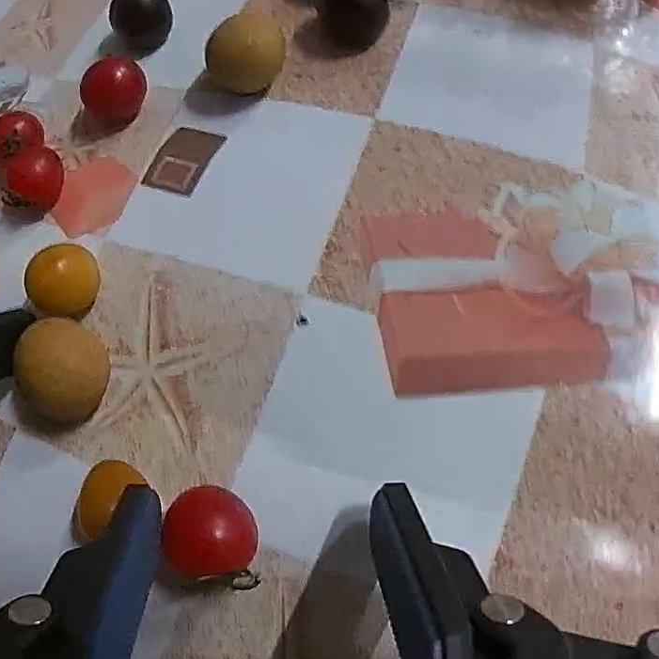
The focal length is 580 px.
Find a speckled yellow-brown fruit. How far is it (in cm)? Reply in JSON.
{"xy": [60, 364], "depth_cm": 13.9}
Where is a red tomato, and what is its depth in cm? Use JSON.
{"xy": [13, 131], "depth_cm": 17.6}
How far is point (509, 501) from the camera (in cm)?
12.6
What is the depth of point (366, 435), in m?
0.138
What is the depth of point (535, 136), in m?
0.155
